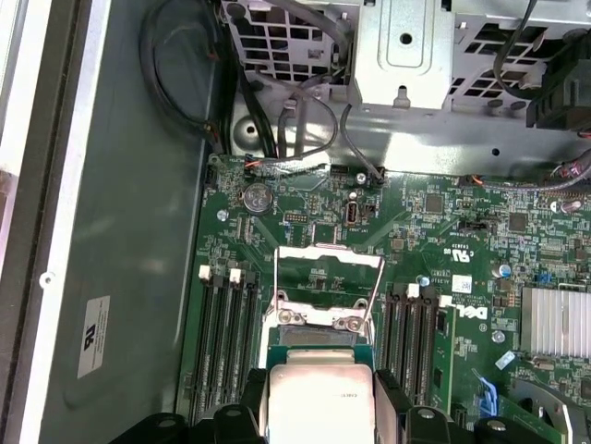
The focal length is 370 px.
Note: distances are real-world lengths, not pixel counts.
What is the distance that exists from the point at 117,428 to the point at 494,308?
236mm

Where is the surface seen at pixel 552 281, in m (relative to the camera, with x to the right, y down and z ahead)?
(0.175, 0.037, 0.245)

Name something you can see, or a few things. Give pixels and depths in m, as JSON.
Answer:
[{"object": "cover", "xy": [329, 249], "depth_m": 0.205}]

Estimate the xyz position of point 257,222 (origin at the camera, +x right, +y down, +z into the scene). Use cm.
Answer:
(-2.6, -0.3, 25.8)

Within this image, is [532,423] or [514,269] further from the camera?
[514,269]

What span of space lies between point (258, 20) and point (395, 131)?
12.7cm

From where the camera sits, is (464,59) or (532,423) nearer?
(532,423)

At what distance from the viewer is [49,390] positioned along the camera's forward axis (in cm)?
10.4

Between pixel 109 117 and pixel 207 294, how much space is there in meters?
0.142

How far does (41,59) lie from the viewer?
11.2 cm

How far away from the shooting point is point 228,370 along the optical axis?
24.6 centimetres

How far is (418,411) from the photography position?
4.42 inches

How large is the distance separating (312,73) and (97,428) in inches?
9.53

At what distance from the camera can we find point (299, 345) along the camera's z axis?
6.31 inches

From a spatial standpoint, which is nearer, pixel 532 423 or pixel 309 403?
pixel 309 403

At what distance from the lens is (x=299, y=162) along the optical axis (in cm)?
26.2

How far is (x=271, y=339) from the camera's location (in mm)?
247

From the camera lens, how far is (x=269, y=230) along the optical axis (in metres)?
0.257
